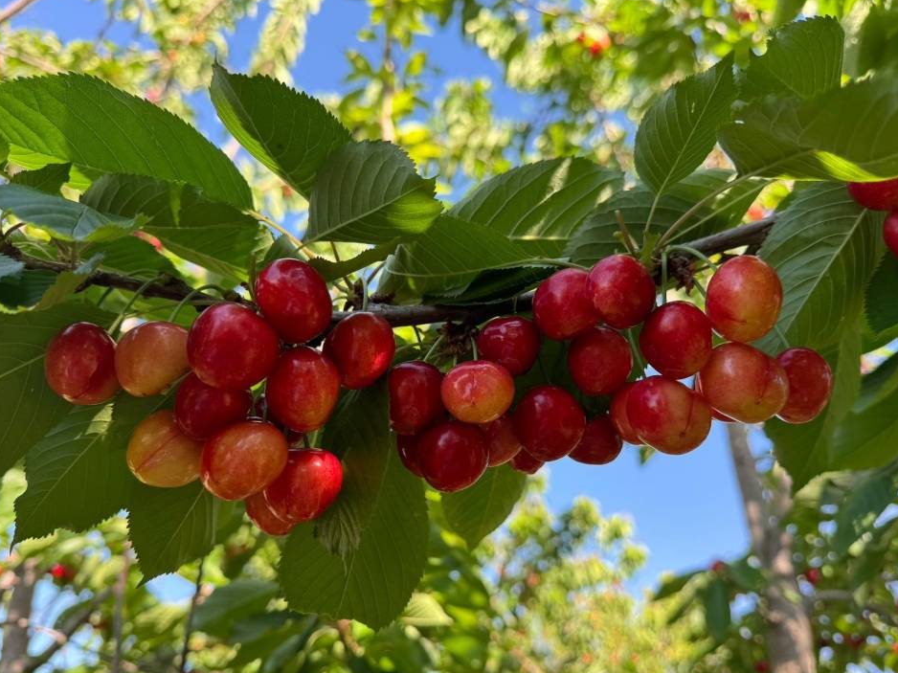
What's the range from the camera to the green leaf at column 103, row 133?
A: 198 millimetres B: 282 millimetres
=> B: 282 millimetres
Find the depth of the cherry at column 232, row 347.
A: 255 millimetres B: 540 millimetres C: 120 millimetres D: 1145 millimetres
=> A: 255 millimetres
Is it more than 600 millimetres from the camera to the point at column 154, row 501?
A: No B: Yes
=> A: No
am i right that the point at column 9, row 435 is further from camera than the point at column 886, row 116
A: No B: Yes
=> B: Yes
